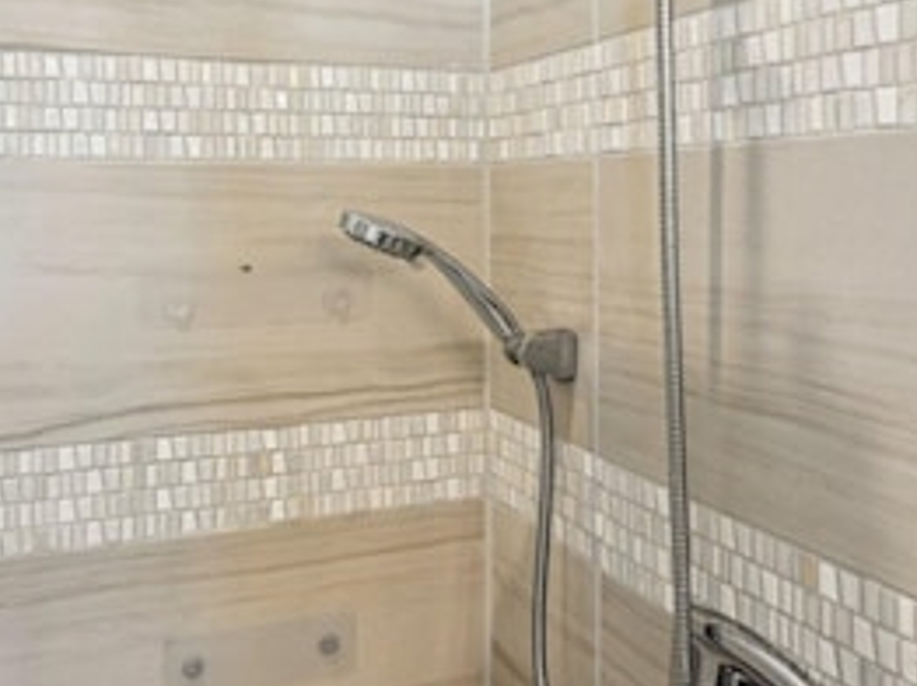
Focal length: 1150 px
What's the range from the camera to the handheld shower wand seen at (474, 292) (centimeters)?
90.8 cm
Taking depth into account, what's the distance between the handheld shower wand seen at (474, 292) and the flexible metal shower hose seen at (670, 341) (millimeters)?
208 mm
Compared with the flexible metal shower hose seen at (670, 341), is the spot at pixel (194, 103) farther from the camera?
yep
